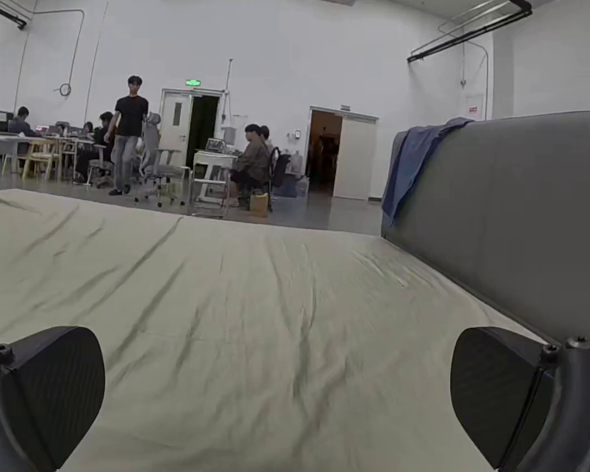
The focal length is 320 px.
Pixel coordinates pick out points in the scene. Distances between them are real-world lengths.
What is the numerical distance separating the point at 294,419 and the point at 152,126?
4.235 metres

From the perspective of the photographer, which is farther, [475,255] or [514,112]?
[514,112]

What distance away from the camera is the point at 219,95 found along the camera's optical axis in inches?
254.53

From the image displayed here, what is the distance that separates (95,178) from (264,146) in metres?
2.804

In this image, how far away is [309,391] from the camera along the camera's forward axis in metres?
0.420

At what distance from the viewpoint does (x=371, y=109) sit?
23.116 feet

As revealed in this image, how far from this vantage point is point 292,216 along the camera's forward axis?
186.23 inches

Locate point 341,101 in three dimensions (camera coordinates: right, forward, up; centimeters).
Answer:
(112.6, 690.4, 312.0)

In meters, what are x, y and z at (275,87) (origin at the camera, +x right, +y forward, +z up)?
(-0.428, 6.609, 3.363)

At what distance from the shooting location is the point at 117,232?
949mm

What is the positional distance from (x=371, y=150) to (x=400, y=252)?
663.2cm

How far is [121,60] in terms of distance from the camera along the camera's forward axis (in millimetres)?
5872

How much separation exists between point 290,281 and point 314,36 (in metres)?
7.352

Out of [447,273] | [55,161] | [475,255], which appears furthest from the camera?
[55,161]

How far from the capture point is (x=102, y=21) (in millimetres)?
5479

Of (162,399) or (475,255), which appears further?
(475,255)

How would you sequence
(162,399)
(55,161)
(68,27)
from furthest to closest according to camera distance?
(68,27)
(55,161)
(162,399)

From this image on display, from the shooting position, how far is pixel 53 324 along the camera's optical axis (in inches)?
16.41

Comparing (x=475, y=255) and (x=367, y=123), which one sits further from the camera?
(x=367, y=123)

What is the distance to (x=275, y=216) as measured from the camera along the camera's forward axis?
4.538 meters

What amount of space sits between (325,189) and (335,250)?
663.4 centimetres

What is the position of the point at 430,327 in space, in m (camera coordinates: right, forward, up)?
(0.291, 0.637, -0.205)

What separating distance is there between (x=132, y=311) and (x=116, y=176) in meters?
4.526
